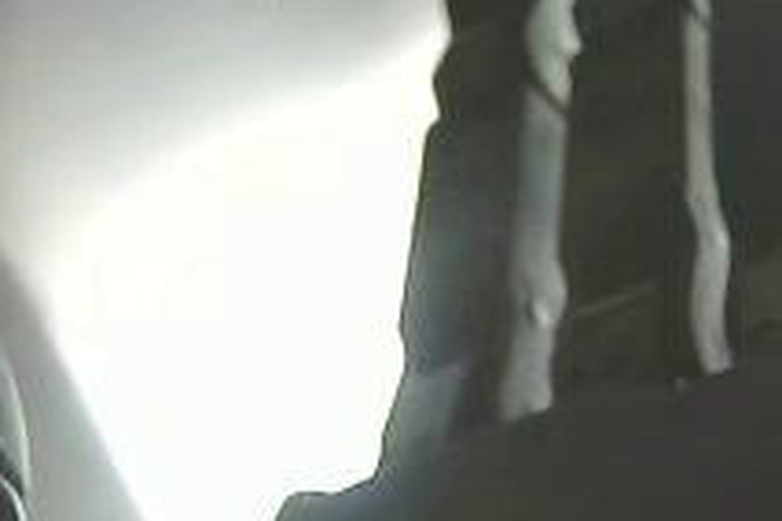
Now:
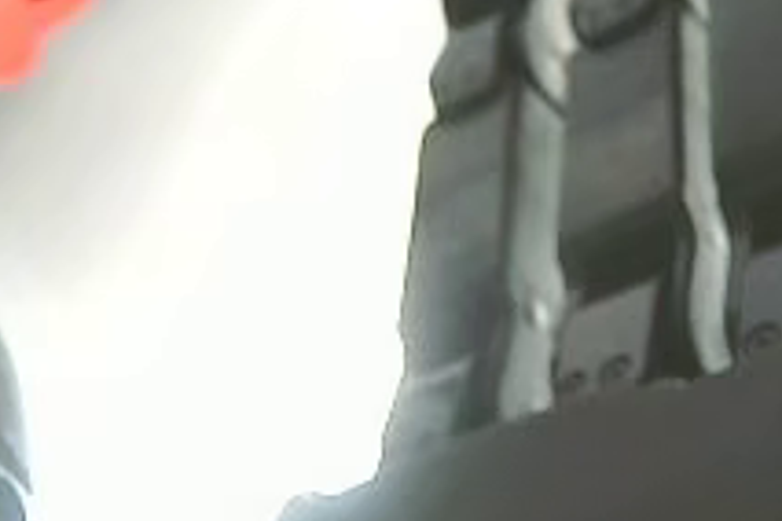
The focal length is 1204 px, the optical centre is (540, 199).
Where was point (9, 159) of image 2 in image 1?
out of view
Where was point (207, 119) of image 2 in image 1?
out of view
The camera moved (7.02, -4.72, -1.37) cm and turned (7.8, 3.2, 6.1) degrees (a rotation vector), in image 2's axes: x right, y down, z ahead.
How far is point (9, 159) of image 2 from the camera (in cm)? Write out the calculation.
Match in image 1: out of view, so can't triangulate
Depth by eye ~ 39.0 cm
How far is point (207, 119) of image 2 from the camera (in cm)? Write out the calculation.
Match in image 1: out of view, so can't triangulate
Depth by eye ~ 36.9 cm
